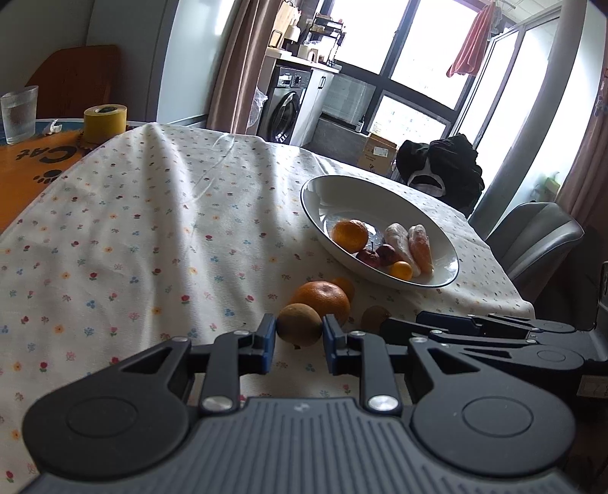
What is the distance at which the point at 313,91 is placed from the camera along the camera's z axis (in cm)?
209.5

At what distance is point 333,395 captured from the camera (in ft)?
0.58

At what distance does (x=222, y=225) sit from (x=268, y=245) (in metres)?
0.05

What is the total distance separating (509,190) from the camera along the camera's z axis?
1.05m

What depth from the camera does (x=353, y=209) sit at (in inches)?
14.68

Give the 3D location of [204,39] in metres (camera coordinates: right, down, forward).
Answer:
(-0.351, -0.786, 0.774)

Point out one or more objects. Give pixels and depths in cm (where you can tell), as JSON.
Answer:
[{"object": "orange mat", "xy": [23, 167]}, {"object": "grey padded chair", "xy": [532, 236], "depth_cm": 90.0}]

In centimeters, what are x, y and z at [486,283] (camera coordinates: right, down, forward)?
(28.8, 4.6, 36.6)

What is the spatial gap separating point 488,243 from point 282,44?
1.92m

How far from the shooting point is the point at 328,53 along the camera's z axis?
2.17 m

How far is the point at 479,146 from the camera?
1.60 m

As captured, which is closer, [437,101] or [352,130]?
[437,101]

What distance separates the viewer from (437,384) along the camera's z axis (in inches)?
2.47

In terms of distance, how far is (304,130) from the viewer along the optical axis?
7.819 feet

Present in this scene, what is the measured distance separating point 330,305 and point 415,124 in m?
2.89

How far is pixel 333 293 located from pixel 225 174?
0.813 ft

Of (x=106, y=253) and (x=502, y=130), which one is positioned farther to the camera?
(x=502, y=130)

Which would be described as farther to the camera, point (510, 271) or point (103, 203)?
point (510, 271)
